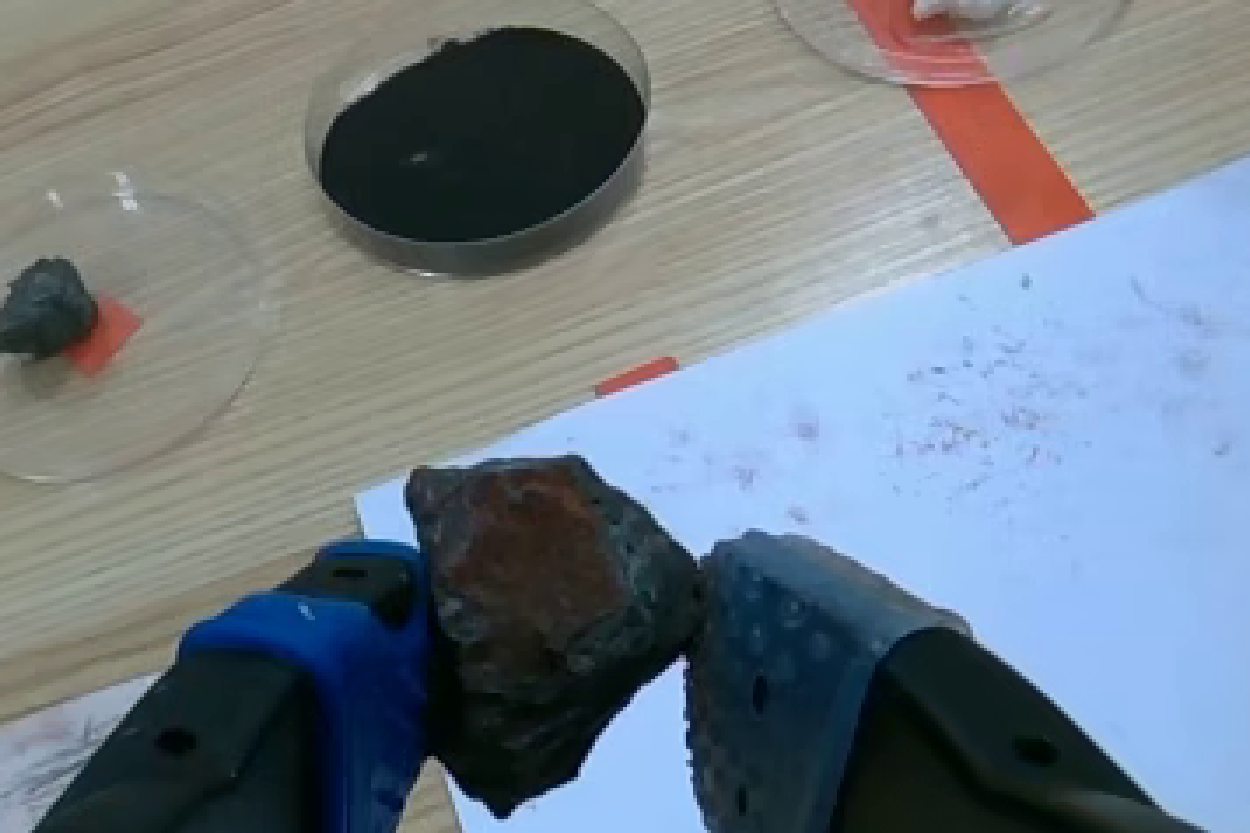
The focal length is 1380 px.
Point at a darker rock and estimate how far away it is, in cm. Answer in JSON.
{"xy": [561, 589], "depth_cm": 12.6}
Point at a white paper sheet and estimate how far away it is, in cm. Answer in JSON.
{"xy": [1101, 439], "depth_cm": 29.1}
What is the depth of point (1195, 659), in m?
0.267
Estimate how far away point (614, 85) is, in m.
0.356
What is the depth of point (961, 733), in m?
0.101
